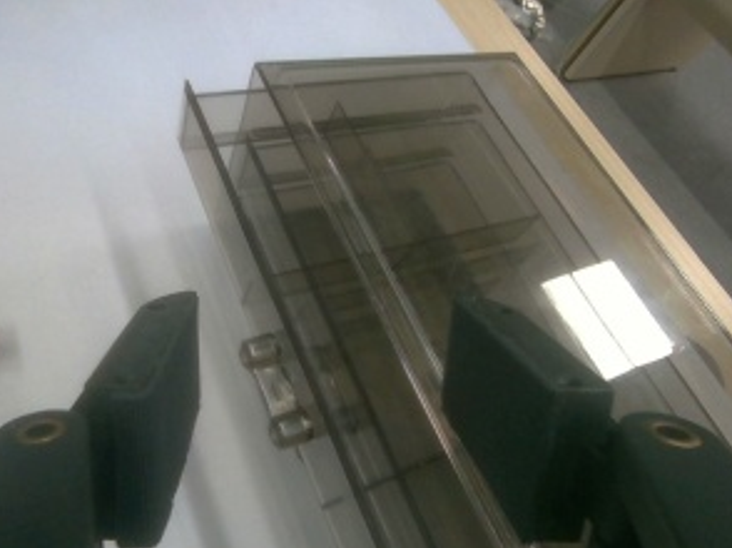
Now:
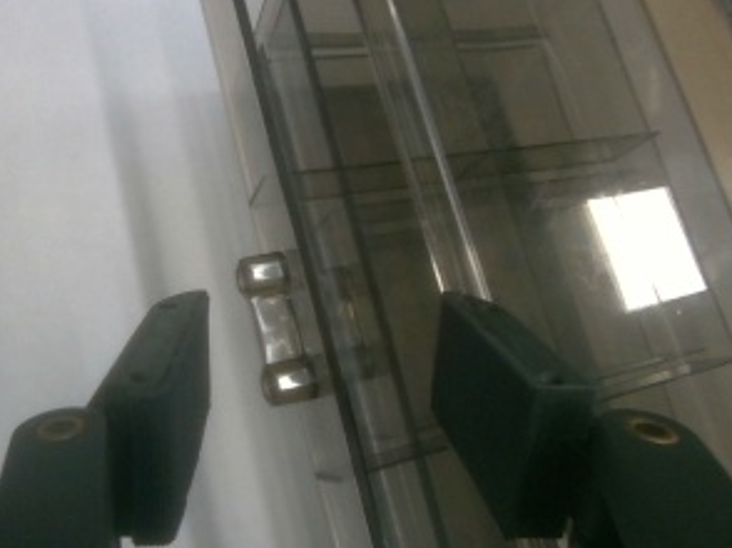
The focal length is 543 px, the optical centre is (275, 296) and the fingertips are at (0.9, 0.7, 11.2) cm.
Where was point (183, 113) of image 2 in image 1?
[174, 246]
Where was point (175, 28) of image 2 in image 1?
[162, 182]
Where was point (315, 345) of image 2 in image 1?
[307, 398]
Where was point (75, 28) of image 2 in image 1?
[82, 192]
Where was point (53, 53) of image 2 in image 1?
[66, 212]
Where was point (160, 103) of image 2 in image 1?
[155, 240]
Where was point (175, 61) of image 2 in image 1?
[164, 207]
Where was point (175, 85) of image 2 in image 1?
[166, 225]
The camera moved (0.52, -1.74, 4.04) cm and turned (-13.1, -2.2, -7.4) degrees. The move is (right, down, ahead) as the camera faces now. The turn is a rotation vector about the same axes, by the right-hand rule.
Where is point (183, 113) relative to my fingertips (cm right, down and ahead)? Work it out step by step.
Same point in image 1: (174, 246)
Lens distortion: small
With the camera's turn undone = (174, 246) rotated by (13.1, 2.2, 7.4) degrees = (207, 105)
Disparity in x = 207 − 183 = 24 px
Pixels from centre = 207 − 275 = -68 px
Depth = (focal length × move right − pixels from centre × move ahead) / disparity = (543 × 0.52 − (-68) × 4.04) / 24 = (282.36 − (-274.72)) / 24 = 557.08 / 24 = 23.2 cm
Right of the camera = (x − centre x) × depth / focal length = (183 − 275) × 23.2 / 543 = -3.9 cm
Down from the camera = (y − centre y) × depth / focal length = (113 − 296) × 23.2 / 543 = -7.8 cm
From the fingertips = (right, down, depth) − fingertips = (-3.9, -7.8, 23.2) − (0.9, 0.7, 11.2) = (-4.8, -8.5, 12.0) cm
Is that point where the fingertips would close? no
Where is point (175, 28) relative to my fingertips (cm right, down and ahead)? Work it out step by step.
Same point in image 1: (162, 182)
Lens distortion: small
With the camera's turn undone = (162, 182) rotated by (13.1, 2.2, 7.4) degrees = (200, 31)
Disparity in x = 200 − 175 = 25 px
Pixels from centre = 200 − 275 = -75 px
Depth = (focal length × move right − pixels from centre × move ahead) / disparity = (543 × 0.52 − (-75) × 4.04) / 25 = (282.36 − (-303)) / 25 = 585.36 / 25 = 23.4 cm
Right of the camera = (x − centre x) × depth / focal length = (175 − 275) × 23.4 / 543 = -4.3 cm
Down from the camera = (y − centre y) × depth / focal length = (28 − 296) × 23.4 / 543 = -11.5 cm
From the fingertips = (right, down, depth) − fingertips = (-4.3, -11.5, 23.4) − (0.9, 0.7, 11.2) = (-5.2, -12.2, 12.2) cm
Is that point where the fingertips would close? no
